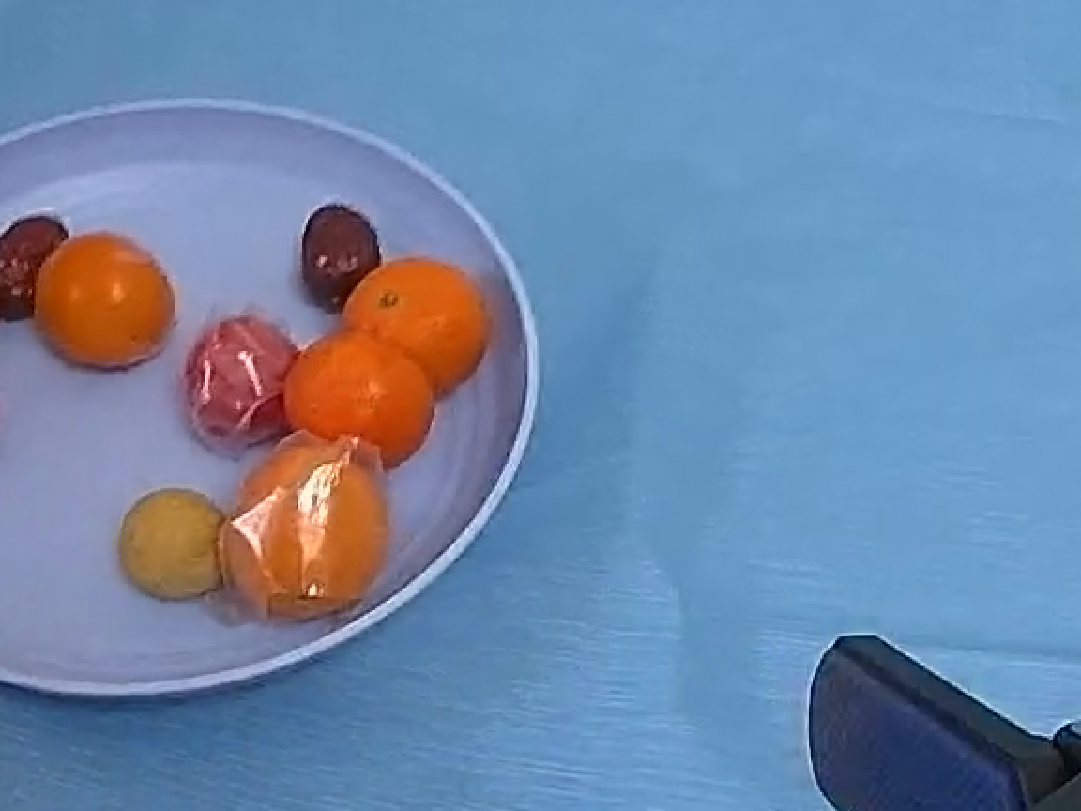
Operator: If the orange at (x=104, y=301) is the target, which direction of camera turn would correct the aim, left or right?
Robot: Left
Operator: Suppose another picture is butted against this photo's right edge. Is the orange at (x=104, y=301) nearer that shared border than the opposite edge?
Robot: No
